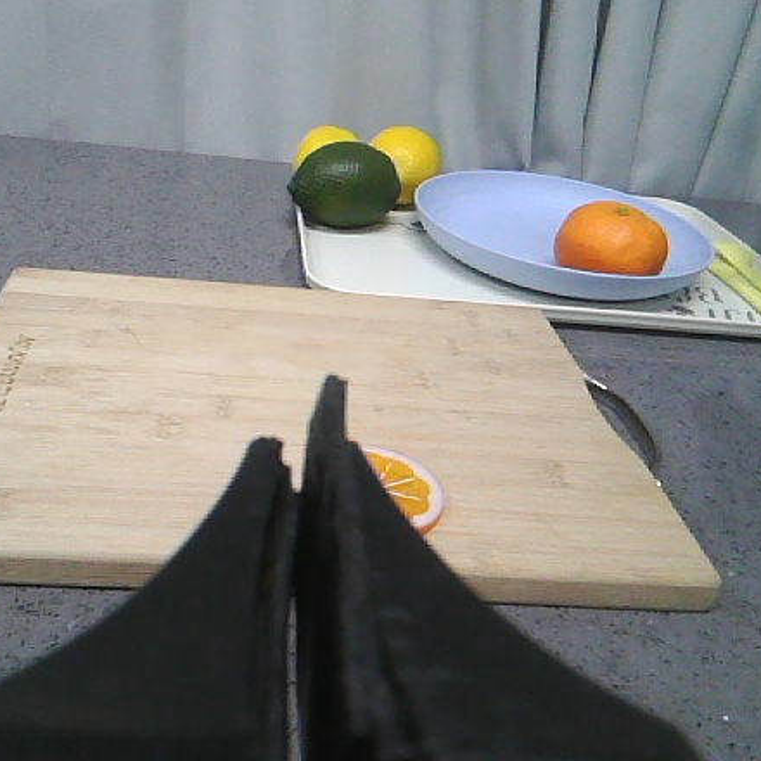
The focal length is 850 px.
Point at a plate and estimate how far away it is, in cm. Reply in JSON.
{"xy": [497, 220], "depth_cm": 73.2}
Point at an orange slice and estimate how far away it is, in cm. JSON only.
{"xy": [409, 483], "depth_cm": 36.3}
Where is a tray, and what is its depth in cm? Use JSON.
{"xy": [390, 260], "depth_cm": 63.5}
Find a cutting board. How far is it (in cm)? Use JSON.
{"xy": [94, 419], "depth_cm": 38.6}
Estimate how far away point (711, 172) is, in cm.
87.2
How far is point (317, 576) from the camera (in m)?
0.101
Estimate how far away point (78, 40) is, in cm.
76.7
